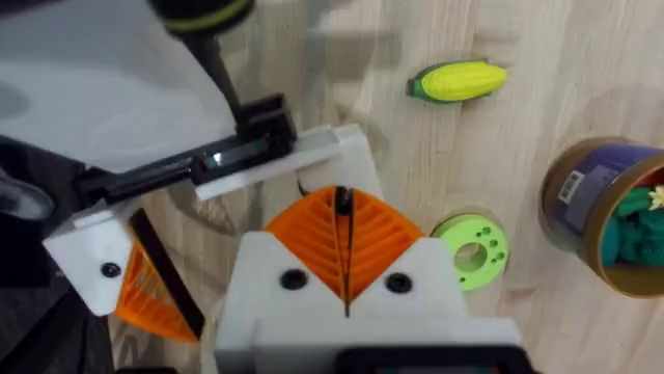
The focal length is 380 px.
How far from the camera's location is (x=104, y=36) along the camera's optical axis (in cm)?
9.5

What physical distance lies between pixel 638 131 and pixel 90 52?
498 millimetres

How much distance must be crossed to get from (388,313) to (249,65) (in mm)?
282

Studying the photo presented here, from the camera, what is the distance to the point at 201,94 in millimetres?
137

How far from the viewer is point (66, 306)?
0.301 meters

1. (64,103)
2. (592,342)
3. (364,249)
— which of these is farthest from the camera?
(592,342)

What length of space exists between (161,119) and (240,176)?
5.0 cm

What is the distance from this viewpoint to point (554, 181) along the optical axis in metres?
0.398

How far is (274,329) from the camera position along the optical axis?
0.098 metres

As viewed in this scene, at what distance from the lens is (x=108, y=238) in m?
0.200

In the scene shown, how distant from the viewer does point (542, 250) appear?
446 millimetres

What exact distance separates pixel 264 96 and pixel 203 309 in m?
0.245

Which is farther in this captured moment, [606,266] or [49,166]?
[49,166]

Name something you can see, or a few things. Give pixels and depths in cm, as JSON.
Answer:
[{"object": "corn", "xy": [458, 80], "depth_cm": 34.0}, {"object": "bucket", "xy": [600, 204], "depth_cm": 33.2}]

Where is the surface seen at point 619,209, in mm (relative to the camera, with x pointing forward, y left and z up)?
(335, -250, -25)

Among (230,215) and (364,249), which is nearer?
(364,249)

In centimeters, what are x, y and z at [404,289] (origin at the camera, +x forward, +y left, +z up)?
(13.7, -2.4, -3.9)

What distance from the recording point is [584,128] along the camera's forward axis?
15.77 inches
